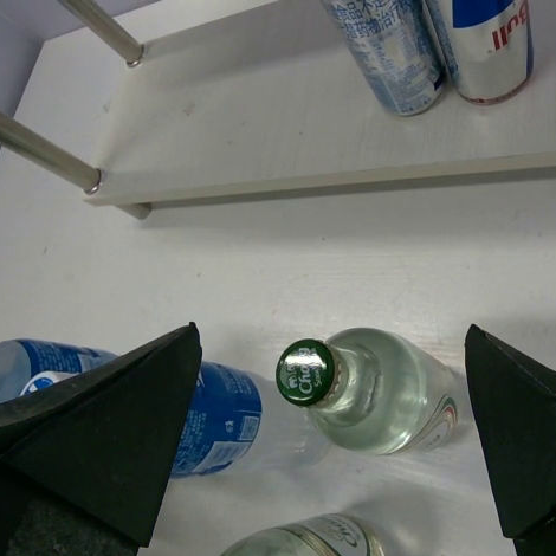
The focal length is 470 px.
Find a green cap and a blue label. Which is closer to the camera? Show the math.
Green cap: at (306, 361), depth ≈ 18.6 cm
Blue label: at (222, 422), depth ≈ 24.3 cm
Compare the depths: 18.6 < 24.3
Closer to the camera: green cap
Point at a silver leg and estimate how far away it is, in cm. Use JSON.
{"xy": [94, 17], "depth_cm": 46.5}
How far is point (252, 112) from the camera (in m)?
0.404
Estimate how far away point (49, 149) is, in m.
0.425
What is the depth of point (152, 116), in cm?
46.7
